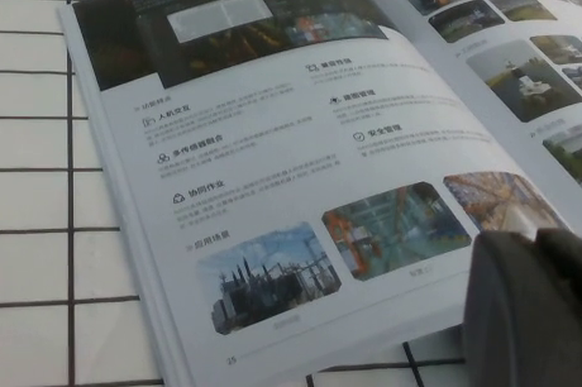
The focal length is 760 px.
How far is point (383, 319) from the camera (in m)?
0.314
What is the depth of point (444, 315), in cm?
31.3
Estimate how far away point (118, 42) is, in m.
0.465
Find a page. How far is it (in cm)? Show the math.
Position in the image: (295, 166)
Edge pixels: (119, 209), (465, 107)
Span in pixels = sqrt((465 - 119)^2 + (209 - 107)^2) = 361 px
Physical span: about 19.5 cm
Depth = focal length * physical span / span in pixels = 760 * 19.5 / 361 = 41.1 cm
